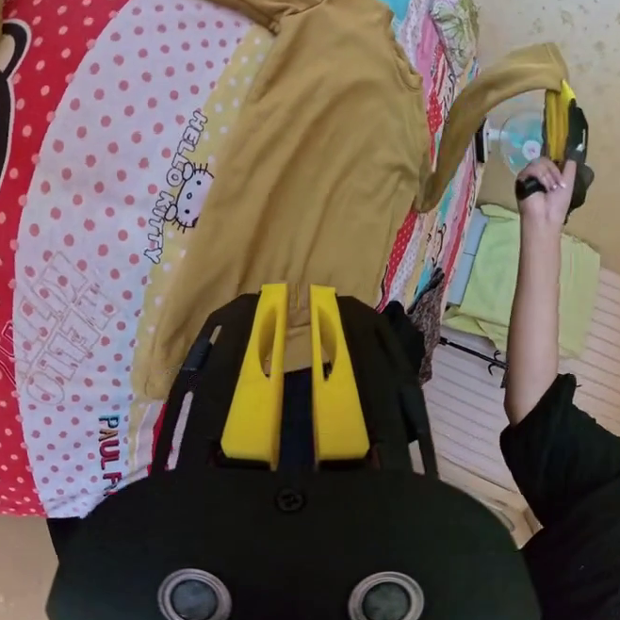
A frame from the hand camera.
Question: how far is the point at (x=106, y=221) from the point at (x=401, y=244) in real life
I need it in centimetres. Digits only.
Answer: 49.7

Question: I'm trying to figure out how much farther back the point at (x=489, y=380) is than the point at (x=124, y=380). Any idea? I need it in centimetres. Digits only.
Answer: 159.8

Question: How far off is the point at (x=482, y=263) from whoever took this picture? I need it in centimetres. Digits only.
Answer: 156.2

Question: Ranking the point at (x=106, y=221) and the point at (x=196, y=138) by distance from the camera, which comes out farther?
Answer: point at (x=196, y=138)

Question: Is it the case that the point at (x=443, y=403) lies farther from the camera than the point at (x=401, y=244)? Yes or no?
Answer: Yes.

